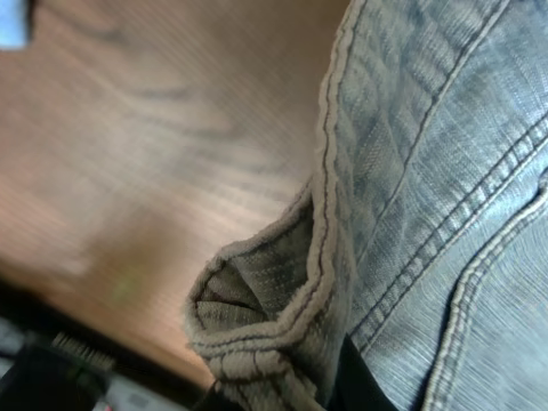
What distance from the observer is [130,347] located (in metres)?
0.30

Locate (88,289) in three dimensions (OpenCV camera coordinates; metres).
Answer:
(-0.132, 0.060, 0.271)

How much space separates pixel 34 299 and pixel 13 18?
0.660ft

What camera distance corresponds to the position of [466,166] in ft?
0.55

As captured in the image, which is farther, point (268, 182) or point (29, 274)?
point (29, 274)

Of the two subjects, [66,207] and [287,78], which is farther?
[66,207]

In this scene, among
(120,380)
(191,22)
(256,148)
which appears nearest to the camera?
(191,22)

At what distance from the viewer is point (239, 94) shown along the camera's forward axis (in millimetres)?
182

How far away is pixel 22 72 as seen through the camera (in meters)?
0.19

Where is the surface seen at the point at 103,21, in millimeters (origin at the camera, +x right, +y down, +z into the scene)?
(-77, -83, 170)

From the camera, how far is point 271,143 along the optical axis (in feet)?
0.64

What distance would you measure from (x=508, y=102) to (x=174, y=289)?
0.23 m

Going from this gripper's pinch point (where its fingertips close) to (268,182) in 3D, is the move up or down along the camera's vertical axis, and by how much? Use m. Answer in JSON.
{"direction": "up", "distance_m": 0.047}

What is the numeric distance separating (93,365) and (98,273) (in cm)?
6.9

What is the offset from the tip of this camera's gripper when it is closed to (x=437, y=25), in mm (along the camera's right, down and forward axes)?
(61, -106, 49)

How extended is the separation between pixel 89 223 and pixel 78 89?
8.5 cm

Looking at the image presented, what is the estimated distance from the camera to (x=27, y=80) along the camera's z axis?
189 mm

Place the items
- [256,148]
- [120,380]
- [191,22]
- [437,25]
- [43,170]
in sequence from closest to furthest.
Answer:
[437,25], [191,22], [256,148], [43,170], [120,380]

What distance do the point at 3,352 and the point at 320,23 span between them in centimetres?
29.9

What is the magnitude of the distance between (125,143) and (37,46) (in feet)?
0.19

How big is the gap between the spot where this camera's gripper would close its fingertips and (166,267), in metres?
0.17

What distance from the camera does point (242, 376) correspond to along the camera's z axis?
0.06 metres

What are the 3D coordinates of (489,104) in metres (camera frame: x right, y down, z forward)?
(0.096, -0.045, 0.158)

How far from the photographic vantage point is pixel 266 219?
0.22 m

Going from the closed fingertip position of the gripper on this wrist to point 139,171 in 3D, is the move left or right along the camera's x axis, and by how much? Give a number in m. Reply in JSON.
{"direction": "left", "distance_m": 0.079}

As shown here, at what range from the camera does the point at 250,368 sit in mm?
65

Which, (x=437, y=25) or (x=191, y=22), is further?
(x=191, y=22)
